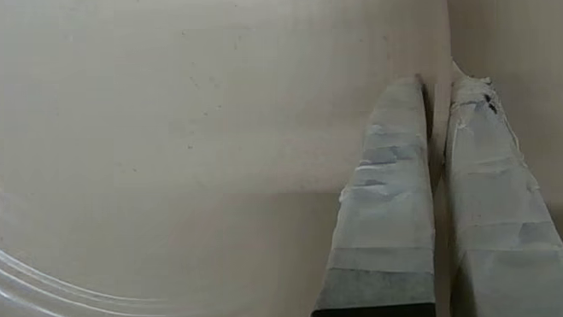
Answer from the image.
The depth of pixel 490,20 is 13.2 centimetres.
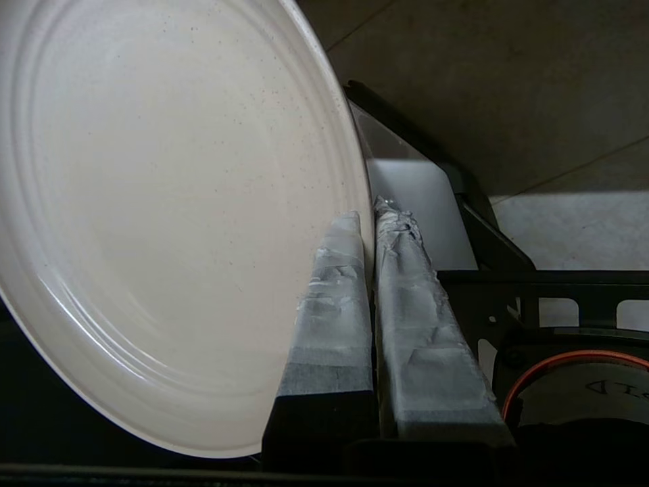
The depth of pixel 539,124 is 59.8 centimetres.
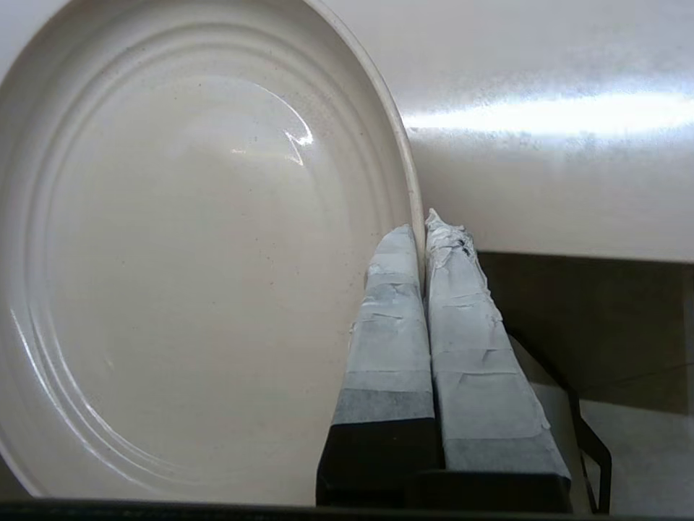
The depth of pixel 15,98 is 18.1 centimetres.
